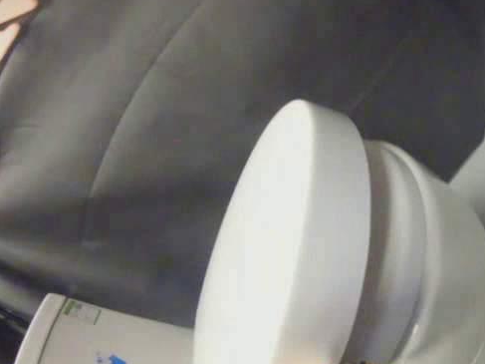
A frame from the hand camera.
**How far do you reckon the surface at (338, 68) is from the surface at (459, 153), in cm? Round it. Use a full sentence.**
A straight line from the surface at (338, 68) to the surface at (459, 153) would be 33 cm long.

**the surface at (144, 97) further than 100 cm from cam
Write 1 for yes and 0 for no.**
0

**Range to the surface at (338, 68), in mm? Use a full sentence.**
In this image, the depth of the surface at (338, 68) is roughly 532 mm.

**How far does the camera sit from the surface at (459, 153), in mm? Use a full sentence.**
Along the camera's viewing axis, the surface at (459, 153) is 576 mm out.

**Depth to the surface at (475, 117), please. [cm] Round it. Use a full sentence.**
The depth of the surface at (475, 117) is 55 cm.

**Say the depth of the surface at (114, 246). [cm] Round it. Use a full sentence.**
In camera coordinates, the surface at (114, 246) has a depth of 72 cm.

